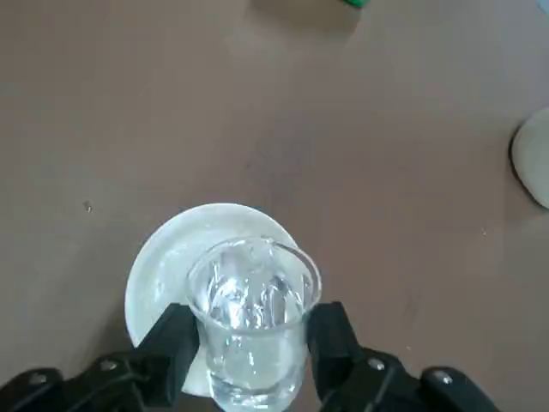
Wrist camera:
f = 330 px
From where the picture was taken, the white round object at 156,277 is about 22.8cm away.
